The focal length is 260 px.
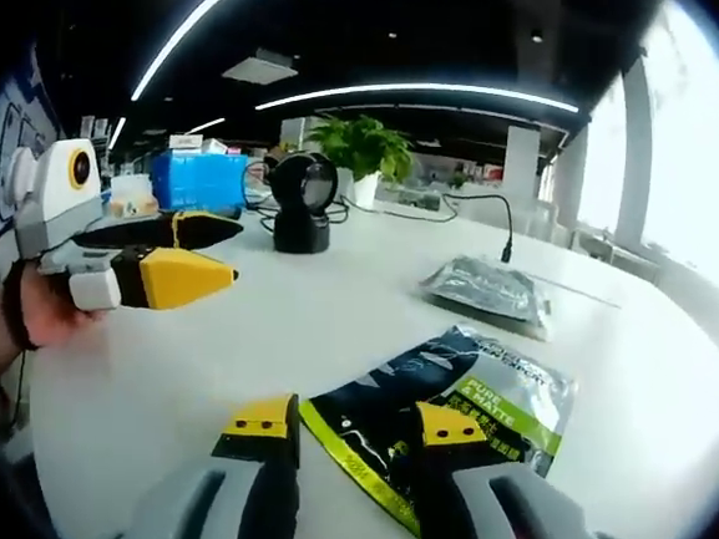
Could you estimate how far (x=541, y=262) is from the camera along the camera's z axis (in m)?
0.487

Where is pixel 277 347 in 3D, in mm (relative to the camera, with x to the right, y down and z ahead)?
(-55, 52, 164)

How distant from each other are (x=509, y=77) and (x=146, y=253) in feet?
13.340

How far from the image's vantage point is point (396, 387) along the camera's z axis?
13.4 centimetres

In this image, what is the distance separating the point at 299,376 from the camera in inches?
5.57

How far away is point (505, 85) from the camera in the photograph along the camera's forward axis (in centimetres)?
264.0

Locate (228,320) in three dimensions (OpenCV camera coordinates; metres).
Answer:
(-0.101, 0.039, 0.184)

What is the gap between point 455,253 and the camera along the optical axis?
0.440 meters

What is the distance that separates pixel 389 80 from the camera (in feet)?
11.293

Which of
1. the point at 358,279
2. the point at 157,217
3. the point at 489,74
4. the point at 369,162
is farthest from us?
the point at 489,74

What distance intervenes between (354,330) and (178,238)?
15.4 cm

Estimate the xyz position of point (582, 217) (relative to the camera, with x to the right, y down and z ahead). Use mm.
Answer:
(3098, -753, 2657)

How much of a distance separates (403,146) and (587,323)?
2.354 ft

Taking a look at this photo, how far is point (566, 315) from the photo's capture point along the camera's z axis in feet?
0.806

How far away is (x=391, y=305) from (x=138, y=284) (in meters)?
0.200

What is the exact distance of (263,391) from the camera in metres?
0.126

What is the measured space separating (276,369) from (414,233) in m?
0.467

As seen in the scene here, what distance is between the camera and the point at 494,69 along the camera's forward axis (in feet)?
7.738

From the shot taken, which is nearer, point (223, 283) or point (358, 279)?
point (223, 283)

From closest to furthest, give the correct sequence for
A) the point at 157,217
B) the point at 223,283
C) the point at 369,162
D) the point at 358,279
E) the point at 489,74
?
the point at 223,283 → the point at 157,217 → the point at 358,279 → the point at 369,162 → the point at 489,74

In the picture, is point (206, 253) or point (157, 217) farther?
point (206, 253)

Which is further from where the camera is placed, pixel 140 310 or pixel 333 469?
pixel 140 310

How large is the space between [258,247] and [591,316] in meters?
0.471
